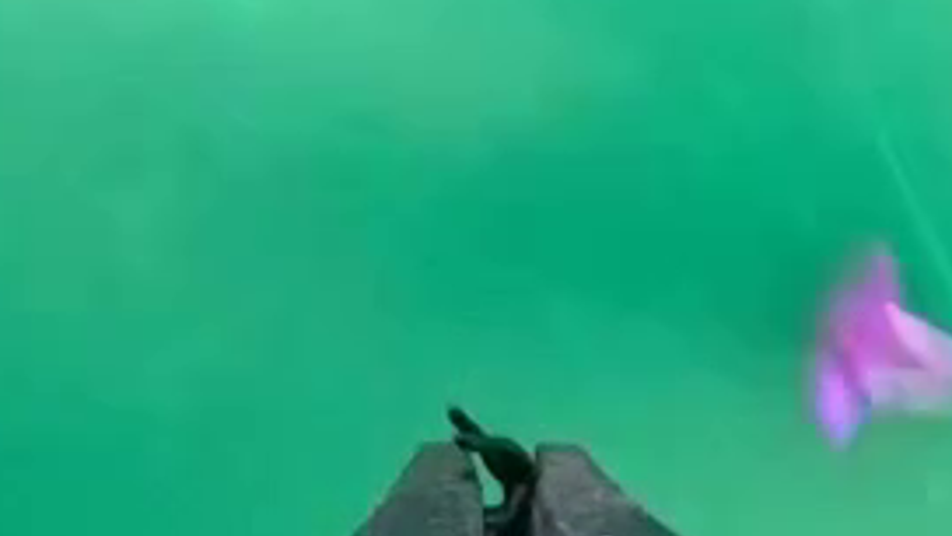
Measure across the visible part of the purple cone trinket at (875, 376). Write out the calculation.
Actual span ≈ 2.0 cm
Edges: (820, 432), (929, 323)
Apparent span = √((929 − 820)² + (432 − 323)²) = 154 px
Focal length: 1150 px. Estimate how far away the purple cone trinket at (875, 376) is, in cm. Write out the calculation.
Distance from the camera = focal length × actual span / apparent span = 1150 × 2.0 / 154 = 14.9 cm
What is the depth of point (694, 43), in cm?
14.8
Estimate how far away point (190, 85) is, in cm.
16.5
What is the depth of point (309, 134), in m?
0.163
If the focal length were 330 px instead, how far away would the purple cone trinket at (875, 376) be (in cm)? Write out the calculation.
Distance from the camera = focal length × actual span / apparent span = 330 × 2.0 / 154 = 4.3 cm
